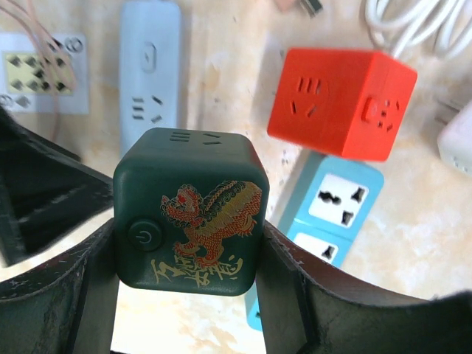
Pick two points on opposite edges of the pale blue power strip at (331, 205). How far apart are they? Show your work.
Real span: about 5.5 cm
Edges: (295, 187), (363, 221)
Span in pixels = sqrt((363 - 295)^2 + (221 - 187)^2) = 76 px
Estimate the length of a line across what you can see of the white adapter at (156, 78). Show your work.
Real span: about 4.4 cm
Edges: (119, 78), (179, 78)
Span in pixels = 179 - 119 = 60 px
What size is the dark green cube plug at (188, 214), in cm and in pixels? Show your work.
Real span: about 6.9 cm
Edges: (182, 291), (195, 131)
Span in pixels = sqrt((195 - 182)^2 + (291 - 131)^2) = 161 px
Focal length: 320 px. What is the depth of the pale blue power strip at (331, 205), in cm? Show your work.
Depth = focal length * real span / span in pixels = 320 * 5.5 / 76 = 23.2 cm
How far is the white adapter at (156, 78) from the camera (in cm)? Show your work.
Depth = focal length * real span / span in pixels = 320 * 4.4 / 60 = 23.5 cm
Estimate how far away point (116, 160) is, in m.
0.276
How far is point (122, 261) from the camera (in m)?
0.119
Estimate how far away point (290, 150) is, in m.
0.259
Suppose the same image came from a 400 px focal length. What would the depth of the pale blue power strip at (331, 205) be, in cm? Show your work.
Depth = focal length * real span / span in pixels = 400 * 5.5 / 76 = 28.9 cm
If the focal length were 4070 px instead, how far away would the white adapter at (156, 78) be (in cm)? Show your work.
Depth = focal length * real span / span in pixels = 4070 * 4.4 / 60 = 298.5 cm
